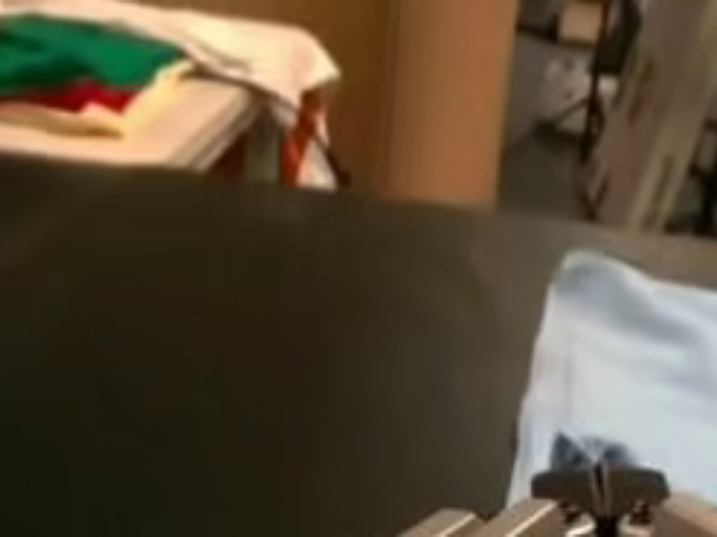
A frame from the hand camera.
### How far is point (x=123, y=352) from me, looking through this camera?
18.0 inches

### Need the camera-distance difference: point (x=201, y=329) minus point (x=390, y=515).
4.8 inches

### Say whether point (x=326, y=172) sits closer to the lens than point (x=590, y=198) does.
yep

